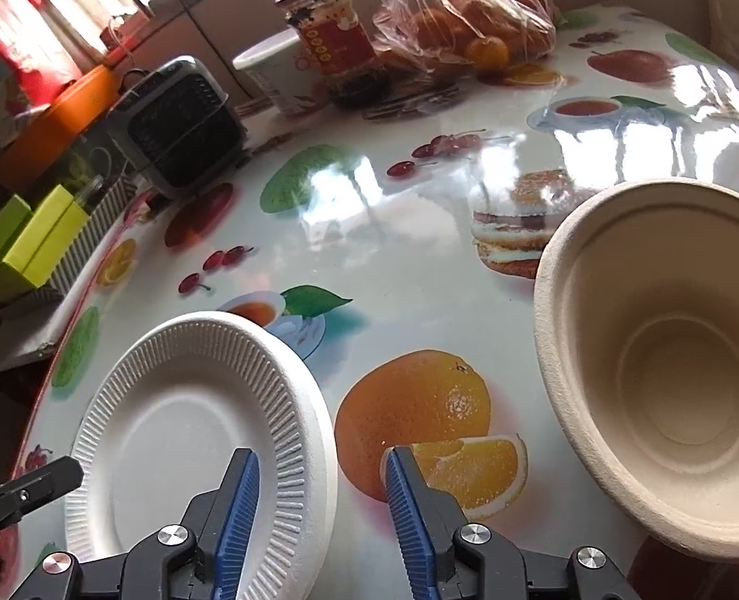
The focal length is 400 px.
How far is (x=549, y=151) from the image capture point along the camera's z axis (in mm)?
224

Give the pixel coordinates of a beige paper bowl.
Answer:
(688, 363)

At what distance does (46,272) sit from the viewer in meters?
0.429

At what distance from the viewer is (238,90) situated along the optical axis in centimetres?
60.0

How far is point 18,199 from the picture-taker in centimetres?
38.9

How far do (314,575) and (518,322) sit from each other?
127mm

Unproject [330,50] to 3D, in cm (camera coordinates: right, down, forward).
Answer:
(-2.8, -23.5, 31.9)

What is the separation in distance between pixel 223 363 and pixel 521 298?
0.137 m

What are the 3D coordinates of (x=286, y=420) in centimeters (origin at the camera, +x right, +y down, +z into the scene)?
(-3.0, 4.4, 14.0)

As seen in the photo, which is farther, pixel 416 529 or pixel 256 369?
pixel 256 369

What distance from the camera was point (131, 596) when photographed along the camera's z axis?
0.046m

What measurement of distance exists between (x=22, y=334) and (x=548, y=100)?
72.7 cm

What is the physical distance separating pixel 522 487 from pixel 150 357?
0.190 meters

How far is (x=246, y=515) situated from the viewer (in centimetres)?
8.7

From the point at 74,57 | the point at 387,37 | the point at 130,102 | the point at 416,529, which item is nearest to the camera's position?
the point at 416,529

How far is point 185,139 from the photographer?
347 mm

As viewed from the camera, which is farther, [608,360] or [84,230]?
[84,230]

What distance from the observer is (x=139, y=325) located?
276 mm
